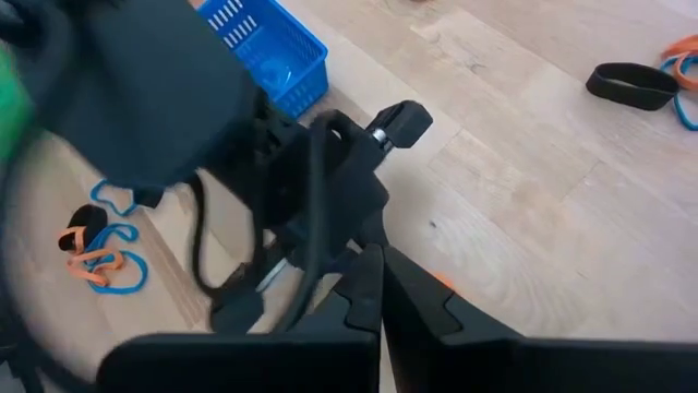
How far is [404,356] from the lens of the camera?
0.254ft

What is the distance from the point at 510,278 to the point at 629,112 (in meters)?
0.166

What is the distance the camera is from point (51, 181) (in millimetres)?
424

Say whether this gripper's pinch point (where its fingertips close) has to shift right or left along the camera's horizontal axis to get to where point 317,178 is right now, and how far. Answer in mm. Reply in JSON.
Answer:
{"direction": "left", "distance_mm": 25}

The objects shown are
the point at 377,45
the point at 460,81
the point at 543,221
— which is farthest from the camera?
the point at 377,45

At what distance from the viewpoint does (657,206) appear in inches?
10.27

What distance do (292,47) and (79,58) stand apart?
0.941ft

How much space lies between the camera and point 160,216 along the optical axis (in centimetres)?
37.1

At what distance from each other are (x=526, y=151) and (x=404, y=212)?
4.49 inches

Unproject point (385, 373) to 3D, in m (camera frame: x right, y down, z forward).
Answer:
(0.028, 0.137, 0.277)

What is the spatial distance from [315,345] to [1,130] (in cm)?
56.8

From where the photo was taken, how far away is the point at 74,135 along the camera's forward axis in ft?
0.365

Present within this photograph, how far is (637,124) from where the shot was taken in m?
0.279

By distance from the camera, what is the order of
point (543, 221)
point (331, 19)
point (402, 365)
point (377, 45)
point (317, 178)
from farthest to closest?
point (331, 19) → point (377, 45) → point (543, 221) → point (317, 178) → point (402, 365)

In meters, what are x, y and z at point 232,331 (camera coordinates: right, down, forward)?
(-0.064, 0.072, 0.192)

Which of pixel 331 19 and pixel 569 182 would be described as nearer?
pixel 569 182

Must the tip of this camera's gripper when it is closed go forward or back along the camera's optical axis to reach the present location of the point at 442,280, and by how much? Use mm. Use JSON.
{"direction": "forward", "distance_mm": 176}

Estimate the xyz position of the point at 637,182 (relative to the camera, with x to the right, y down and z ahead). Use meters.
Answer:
(0.220, -0.013, 0.268)

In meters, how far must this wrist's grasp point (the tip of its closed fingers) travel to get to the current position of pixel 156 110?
0.088

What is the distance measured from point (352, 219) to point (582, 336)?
0.665 ft

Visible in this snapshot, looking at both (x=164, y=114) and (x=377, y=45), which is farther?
(x=377, y=45)

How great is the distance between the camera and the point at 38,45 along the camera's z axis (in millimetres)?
106

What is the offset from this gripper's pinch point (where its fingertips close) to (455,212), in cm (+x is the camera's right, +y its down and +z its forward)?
(7.7, -0.8, 18.8)

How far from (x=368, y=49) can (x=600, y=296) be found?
0.974 feet

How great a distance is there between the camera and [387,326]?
8.9cm

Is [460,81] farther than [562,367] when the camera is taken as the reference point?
Yes

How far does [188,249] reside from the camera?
0.352m
